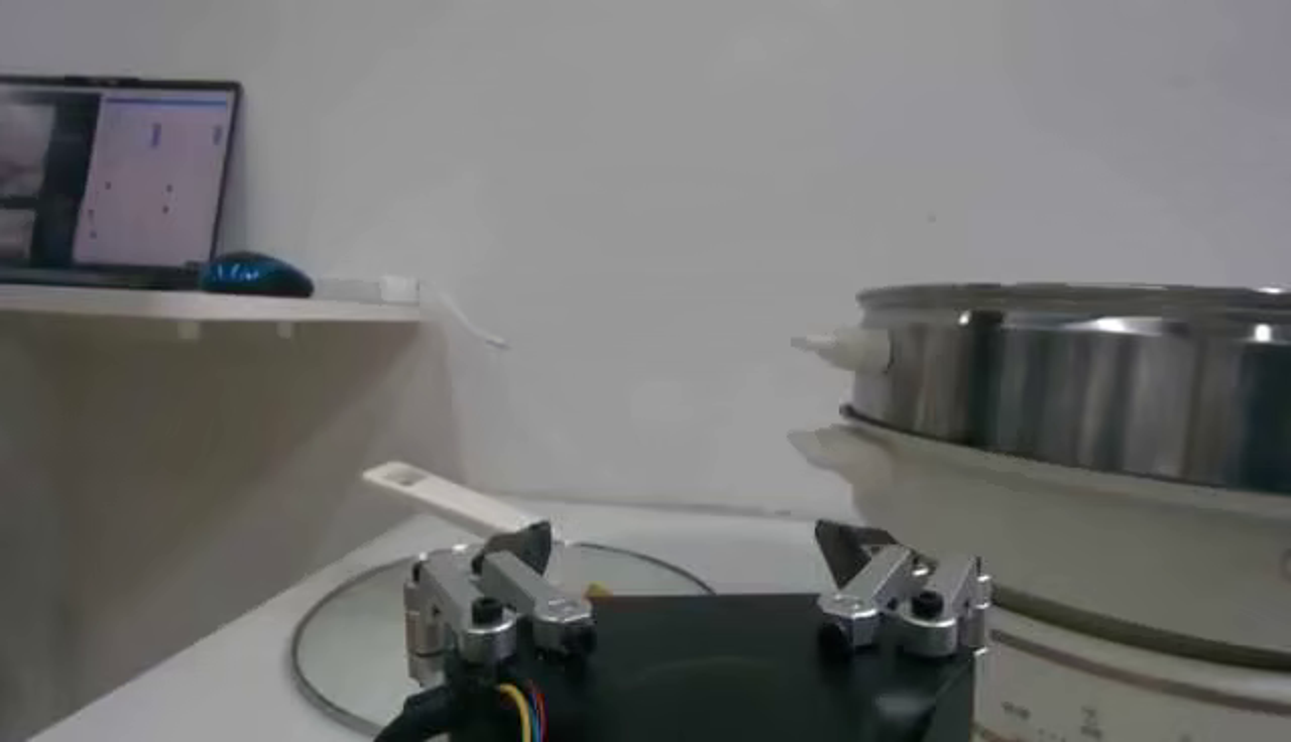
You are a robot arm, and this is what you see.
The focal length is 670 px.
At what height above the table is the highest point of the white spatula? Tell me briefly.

Its top is 94 mm up.

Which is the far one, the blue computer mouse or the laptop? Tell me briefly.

The laptop sits farther back.

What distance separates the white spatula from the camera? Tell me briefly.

Looks like 451 mm.

